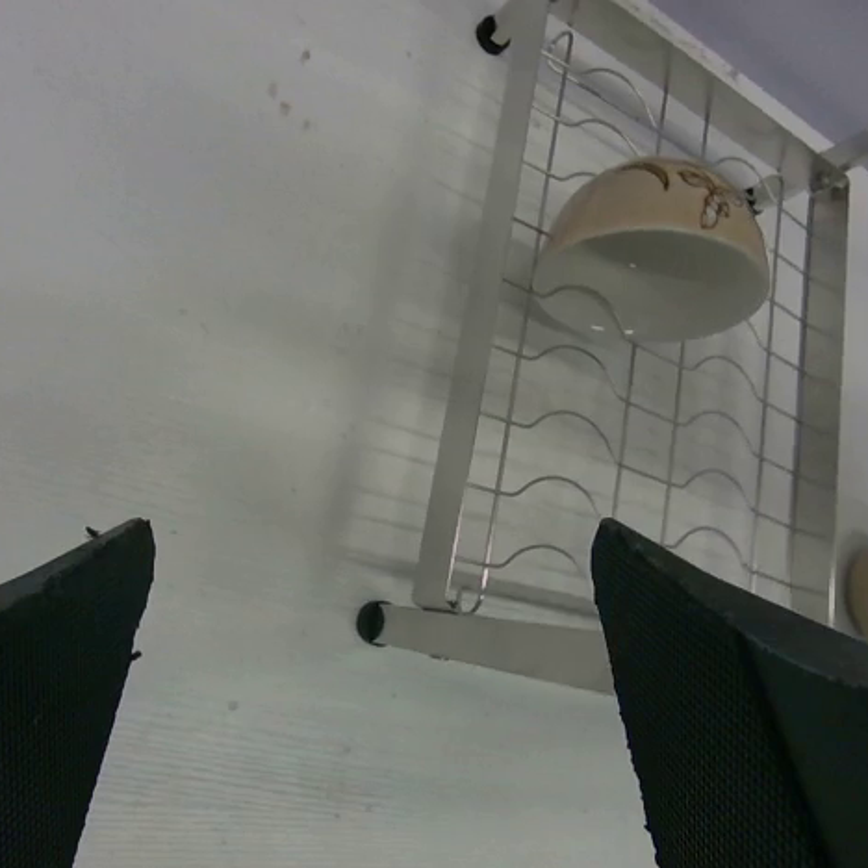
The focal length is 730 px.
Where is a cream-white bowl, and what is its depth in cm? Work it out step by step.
Location: (653, 255)
Edge pixels: (544, 249), (765, 249)
Span in pixels = 765 − 544 = 221 px
Actual span ≈ 10.3 cm
Distance from the camera = focal length × actual span / span in pixels = 730 × 10.3 / 221 = 34.0 cm
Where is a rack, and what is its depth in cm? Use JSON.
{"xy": [698, 440], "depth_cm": 45.3}
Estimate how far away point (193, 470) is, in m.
0.344
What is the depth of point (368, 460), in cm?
38.9
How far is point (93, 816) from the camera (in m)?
0.304
